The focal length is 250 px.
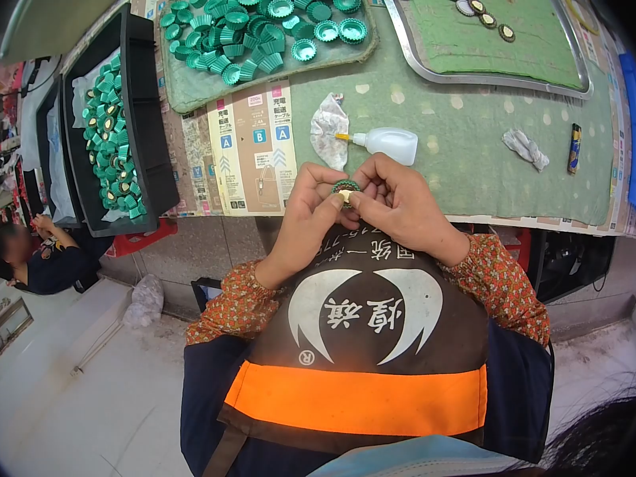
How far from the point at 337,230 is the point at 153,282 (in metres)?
1.996

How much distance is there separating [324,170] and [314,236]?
0.078 meters

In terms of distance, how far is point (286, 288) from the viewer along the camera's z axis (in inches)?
13.21

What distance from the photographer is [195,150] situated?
1.182 ft

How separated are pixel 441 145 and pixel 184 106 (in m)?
0.394

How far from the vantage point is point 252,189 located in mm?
364

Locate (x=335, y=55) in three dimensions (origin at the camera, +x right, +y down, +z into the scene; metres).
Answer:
(0.026, -0.231, 0.247)

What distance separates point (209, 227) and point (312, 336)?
4.387 ft

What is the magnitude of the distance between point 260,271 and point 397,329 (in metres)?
0.181

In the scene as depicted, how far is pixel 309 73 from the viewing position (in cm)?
27.1

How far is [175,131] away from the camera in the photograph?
0.353 m

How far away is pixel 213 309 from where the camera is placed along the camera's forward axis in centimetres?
34.2

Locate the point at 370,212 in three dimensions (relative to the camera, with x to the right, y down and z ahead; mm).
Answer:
(53, -26, 242)

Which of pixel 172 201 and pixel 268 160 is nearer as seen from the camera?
pixel 268 160

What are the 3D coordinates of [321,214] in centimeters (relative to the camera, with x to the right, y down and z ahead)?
(0.3, -2.4, 25.0)

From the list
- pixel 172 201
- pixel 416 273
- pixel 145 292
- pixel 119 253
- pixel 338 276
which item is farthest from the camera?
pixel 145 292

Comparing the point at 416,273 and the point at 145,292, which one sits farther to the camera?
the point at 145,292

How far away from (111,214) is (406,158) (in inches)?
25.07

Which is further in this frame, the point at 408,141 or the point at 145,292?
the point at 145,292

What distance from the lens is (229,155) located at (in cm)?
35.0

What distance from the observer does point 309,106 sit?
0.293 m

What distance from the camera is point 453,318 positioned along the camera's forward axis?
0.200 m

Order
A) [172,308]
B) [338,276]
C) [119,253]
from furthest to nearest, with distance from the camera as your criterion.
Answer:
[172,308] → [119,253] → [338,276]
